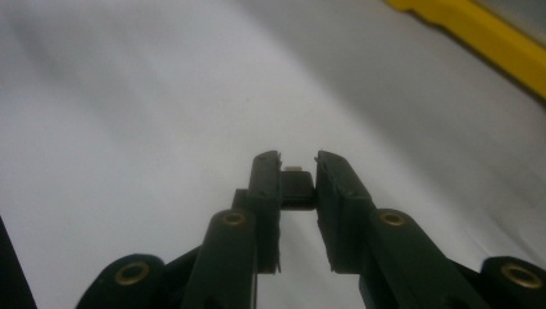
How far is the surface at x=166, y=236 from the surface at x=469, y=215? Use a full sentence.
A straight line from the surface at x=166, y=236 to the surface at x=469, y=215 would be 6.2 inches long.

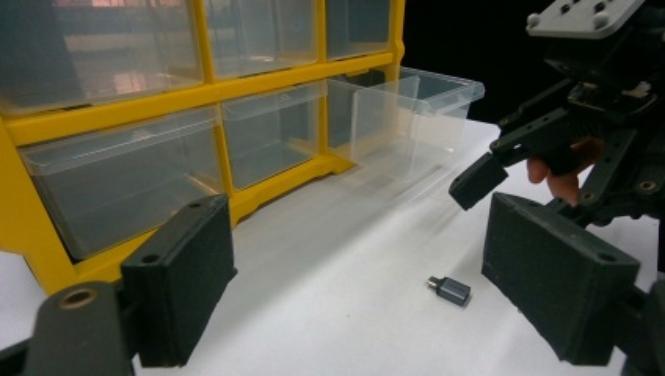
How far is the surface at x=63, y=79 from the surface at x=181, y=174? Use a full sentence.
A straight line from the surface at x=63, y=79 to the surface at x=181, y=174 would be 3.7 inches long.

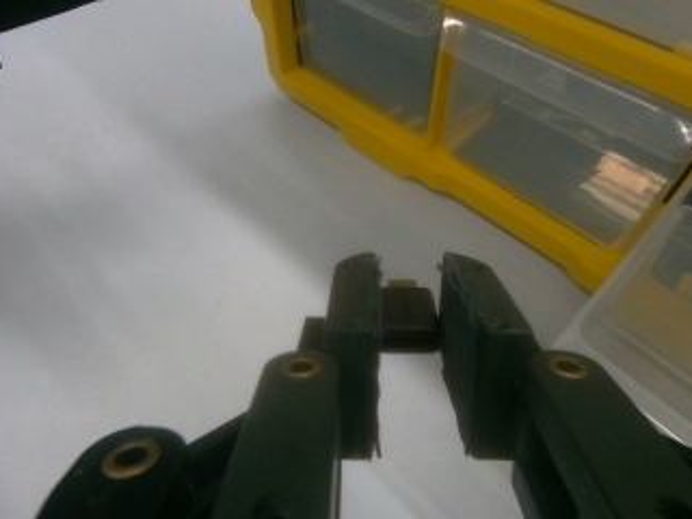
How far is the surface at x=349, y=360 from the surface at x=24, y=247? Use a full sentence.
A straight line from the surface at x=349, y=360 to the surface at x=24, y=247 would be 10.4 inches long.

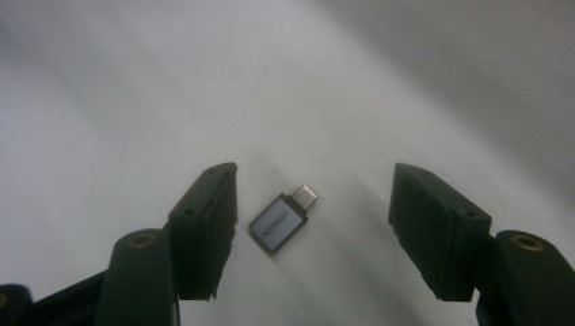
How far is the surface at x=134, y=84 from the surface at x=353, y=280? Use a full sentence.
A straight line from the surface at x=134, y=84 to the surface at x=353, y=280 would be 5.1 inches long.

